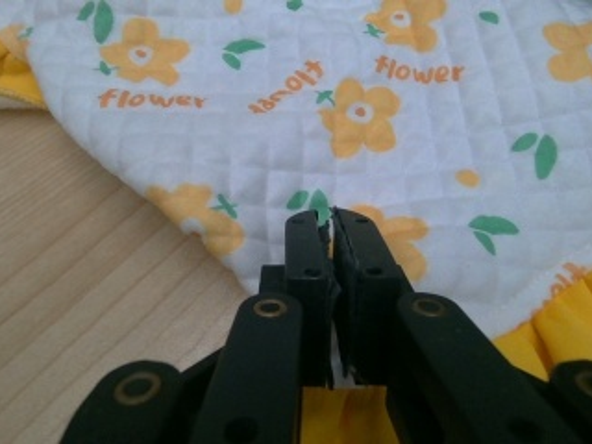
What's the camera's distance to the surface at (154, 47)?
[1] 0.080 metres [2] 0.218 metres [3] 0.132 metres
3
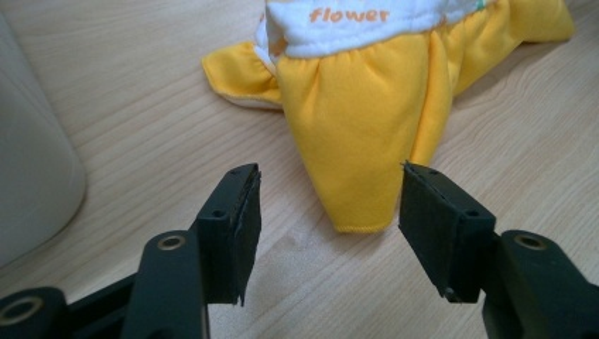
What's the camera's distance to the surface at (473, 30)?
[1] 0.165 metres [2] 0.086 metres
1
